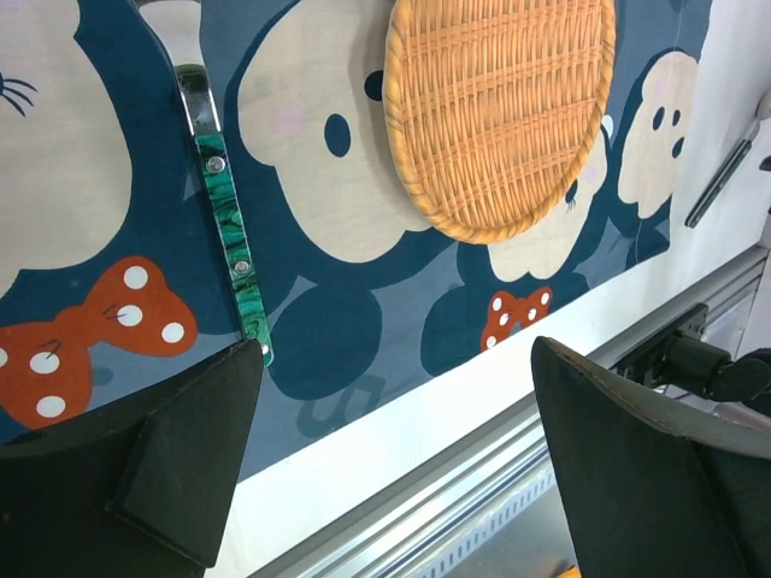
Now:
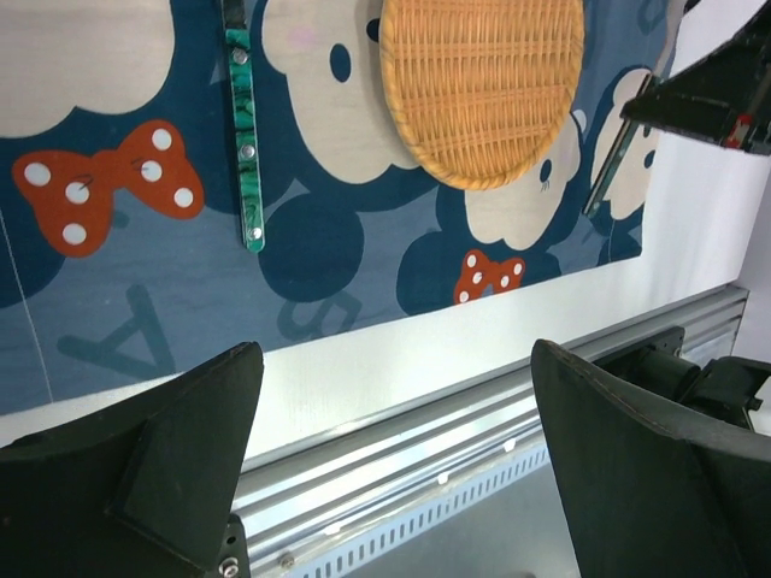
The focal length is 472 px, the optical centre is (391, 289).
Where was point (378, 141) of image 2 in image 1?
[389, 210]
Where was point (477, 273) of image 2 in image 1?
[504, 315]
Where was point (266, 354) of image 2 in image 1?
[289, 457]
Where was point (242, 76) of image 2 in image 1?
[222, 186]
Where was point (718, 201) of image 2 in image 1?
[745, 170]
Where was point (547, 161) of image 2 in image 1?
[574, 182]
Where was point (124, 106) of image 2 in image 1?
[83, 253]
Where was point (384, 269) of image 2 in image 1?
[406, 339]
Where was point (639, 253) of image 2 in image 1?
[666, 247]
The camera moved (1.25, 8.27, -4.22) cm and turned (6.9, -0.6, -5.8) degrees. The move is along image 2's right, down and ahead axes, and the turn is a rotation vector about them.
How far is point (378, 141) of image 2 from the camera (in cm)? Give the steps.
Same point in image 1: (389, 210)
Lens distortion: small
With the camera's turn undone = (389, 210) rotated by (-6.9, 0.6, 5.8) degrees = (399, 268)
Parallax in y = 268 - 141 = 127 px
Pixels from centre = 268 - 289 = -21 px
Depth = (focal length × move down - pixels from centre × move ahead) / parallax = (472 × 8.27 - (-21) × (-4.22)) / 127 = (3903.44 - 88.62) / 127 = 3814.82 / 127 = 30.0 cm
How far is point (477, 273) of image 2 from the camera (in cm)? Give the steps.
Same point in image 1: (504, 315)
Lens distortion: small
With the camera's turn undone = (504, 315) rotated by (-6.9, 0.6, 5.8) degrees = (505, 385)
Parallax in y = 385 - 273 = 112 px
Pixels from centre = 385 - 289 = 96 px
Depth = (focal length × move down - pixels from centre × move ahead) / parallax = (472 × 8.27 - 96 × (-4.22)) / 112 = (3903.44 - (-405.12)) / 112 = 4308.56 / 112 = 38.5 cm
